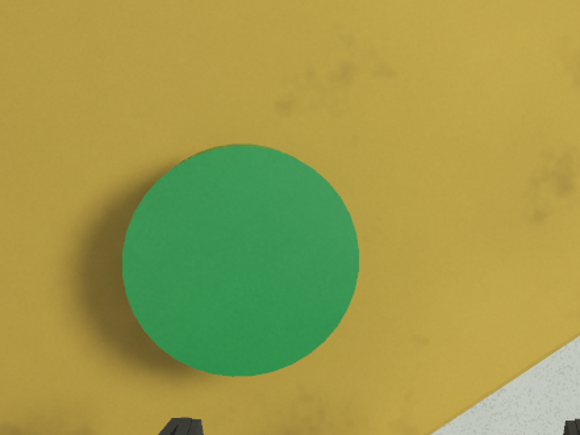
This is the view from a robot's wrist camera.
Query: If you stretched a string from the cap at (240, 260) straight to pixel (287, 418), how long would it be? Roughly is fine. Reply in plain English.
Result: 5 cm or so.
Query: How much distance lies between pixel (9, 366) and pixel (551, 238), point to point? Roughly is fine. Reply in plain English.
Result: Somewhere around 12 cm.
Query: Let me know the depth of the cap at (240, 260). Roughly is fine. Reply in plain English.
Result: It's roughly 16 cm from the lens.
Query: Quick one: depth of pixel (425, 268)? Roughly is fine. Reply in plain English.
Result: Depth: 18 cm.
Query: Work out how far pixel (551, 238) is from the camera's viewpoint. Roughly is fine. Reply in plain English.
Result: 18 cm or so.
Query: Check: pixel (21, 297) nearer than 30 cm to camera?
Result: Yes
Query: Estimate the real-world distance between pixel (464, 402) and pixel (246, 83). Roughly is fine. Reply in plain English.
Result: Roughly 9 cm.
